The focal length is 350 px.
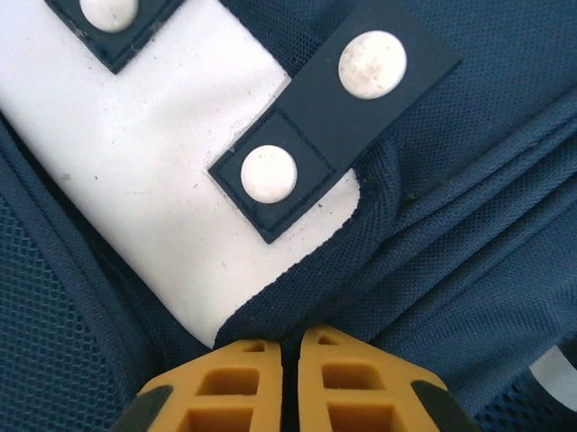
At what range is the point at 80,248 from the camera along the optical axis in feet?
0.33

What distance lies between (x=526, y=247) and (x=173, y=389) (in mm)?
86

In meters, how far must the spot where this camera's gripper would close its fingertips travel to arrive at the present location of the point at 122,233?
0.06

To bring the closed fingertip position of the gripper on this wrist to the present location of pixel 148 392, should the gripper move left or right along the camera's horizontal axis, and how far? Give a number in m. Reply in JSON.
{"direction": "left", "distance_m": 0.026}

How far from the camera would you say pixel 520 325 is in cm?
8.6

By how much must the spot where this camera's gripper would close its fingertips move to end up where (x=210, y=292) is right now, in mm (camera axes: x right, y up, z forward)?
(-22, 14, 1)

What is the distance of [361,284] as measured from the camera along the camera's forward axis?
0.09 meters

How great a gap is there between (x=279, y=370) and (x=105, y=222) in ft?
0.22

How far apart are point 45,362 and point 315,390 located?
0.07m

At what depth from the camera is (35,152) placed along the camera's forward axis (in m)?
0.10

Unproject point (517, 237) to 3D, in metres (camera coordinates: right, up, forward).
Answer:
(0.055, -0.005, 0.083)

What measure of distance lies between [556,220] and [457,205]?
2.7 centimetres

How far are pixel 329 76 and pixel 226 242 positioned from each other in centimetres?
4.7

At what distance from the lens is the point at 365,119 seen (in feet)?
0.26

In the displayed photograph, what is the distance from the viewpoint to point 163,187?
0.311 feet

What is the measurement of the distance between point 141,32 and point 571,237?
0.12m

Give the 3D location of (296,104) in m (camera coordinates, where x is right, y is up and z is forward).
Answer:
(0.002, 0.026, 0.082)

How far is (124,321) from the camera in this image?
98 mm

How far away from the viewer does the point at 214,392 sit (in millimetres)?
71

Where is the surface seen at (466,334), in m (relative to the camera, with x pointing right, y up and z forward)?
(0.045, -0.029, 0.087)

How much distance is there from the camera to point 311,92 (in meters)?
0.08
